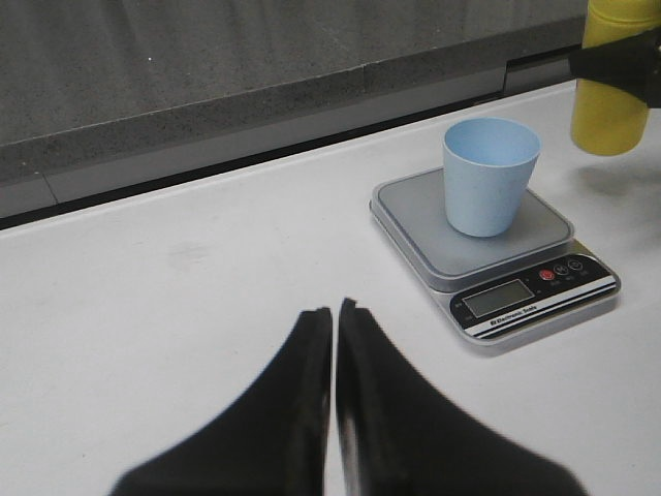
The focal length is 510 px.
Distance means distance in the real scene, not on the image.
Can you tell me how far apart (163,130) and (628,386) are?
1.611 ft

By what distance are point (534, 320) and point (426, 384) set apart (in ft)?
1.141

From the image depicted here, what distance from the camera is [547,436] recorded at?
0.346 m

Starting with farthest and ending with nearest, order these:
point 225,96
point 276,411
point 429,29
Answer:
point 429,29 → point 225,96 → point 276,411

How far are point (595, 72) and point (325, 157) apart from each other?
0.310 m

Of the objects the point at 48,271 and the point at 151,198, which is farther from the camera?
the point at 151,198

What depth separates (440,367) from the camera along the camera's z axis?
39.1cm

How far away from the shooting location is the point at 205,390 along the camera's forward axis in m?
0.390

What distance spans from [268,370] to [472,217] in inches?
14.29

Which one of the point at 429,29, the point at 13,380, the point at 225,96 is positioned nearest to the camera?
the point at 13,380

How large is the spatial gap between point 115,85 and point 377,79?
12.24 inches

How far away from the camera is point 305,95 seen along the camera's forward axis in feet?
1.944

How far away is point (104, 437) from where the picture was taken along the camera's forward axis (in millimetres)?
365

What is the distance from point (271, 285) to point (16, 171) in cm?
29.7

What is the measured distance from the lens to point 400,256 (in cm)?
48.6

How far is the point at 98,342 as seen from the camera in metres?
0.431

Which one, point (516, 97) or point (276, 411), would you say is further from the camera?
point (516, 97)

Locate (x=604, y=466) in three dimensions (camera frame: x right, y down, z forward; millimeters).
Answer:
(176, 155, 328)

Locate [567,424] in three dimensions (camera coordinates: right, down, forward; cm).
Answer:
(16.2, 13.7, 35.1)

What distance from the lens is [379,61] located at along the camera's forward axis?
0.606 m

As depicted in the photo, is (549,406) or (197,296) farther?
(197,296)

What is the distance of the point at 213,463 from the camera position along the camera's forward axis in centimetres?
6.0

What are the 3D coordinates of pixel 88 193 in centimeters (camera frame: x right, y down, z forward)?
(-27.7, -3.6, 58.1)
